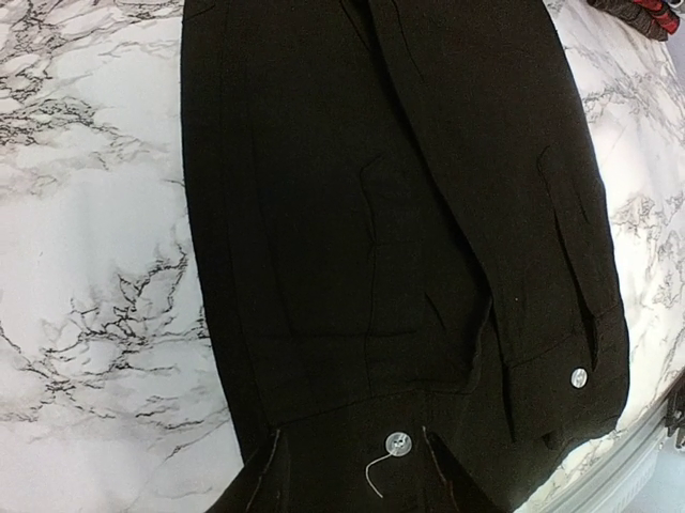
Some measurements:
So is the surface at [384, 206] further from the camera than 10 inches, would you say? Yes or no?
no
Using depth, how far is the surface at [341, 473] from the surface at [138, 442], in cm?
9 centimetres
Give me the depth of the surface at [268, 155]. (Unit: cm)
14 centimetres
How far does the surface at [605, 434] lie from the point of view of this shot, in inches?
8 inches
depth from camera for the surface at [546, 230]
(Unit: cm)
19 centimetres
